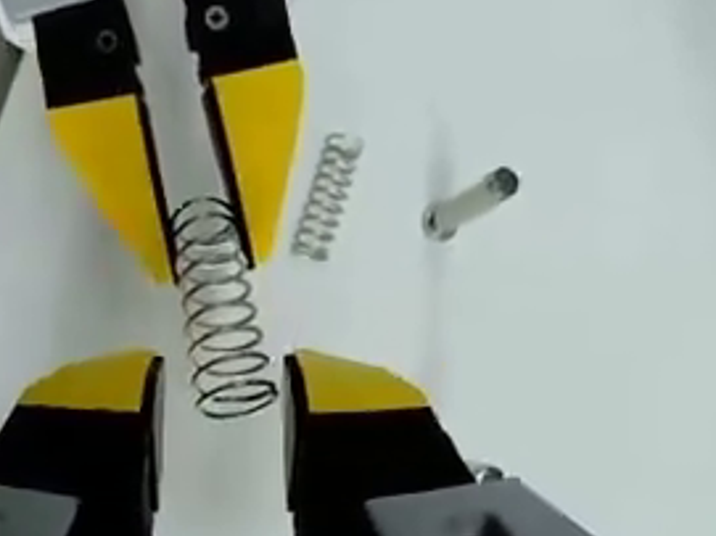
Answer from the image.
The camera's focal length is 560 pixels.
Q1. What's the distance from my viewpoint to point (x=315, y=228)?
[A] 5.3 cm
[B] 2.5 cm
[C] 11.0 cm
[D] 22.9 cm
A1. D

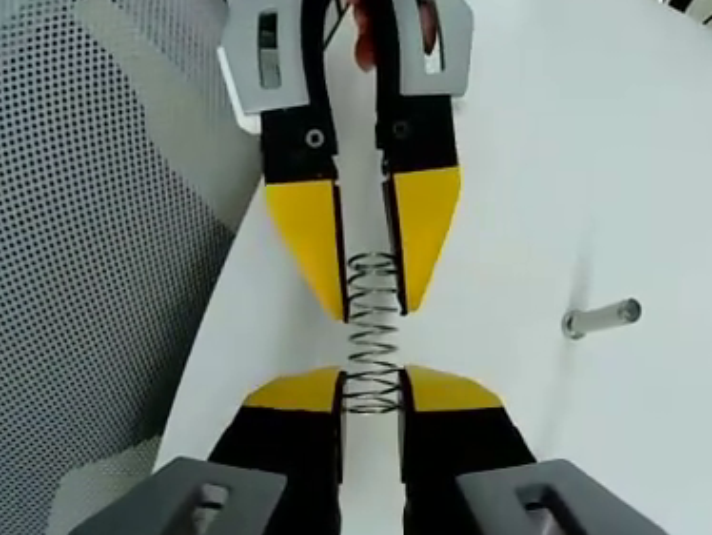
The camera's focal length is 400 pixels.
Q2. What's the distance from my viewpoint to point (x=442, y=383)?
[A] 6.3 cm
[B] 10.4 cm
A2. B

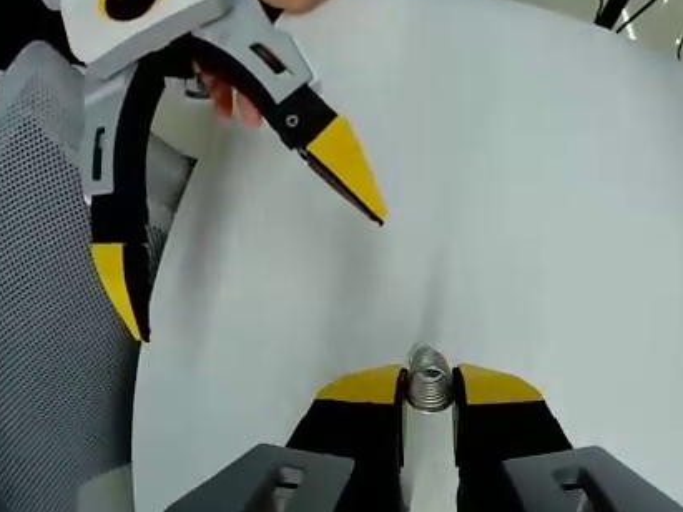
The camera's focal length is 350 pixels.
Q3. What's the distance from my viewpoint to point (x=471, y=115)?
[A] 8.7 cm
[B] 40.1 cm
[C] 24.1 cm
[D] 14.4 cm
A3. C

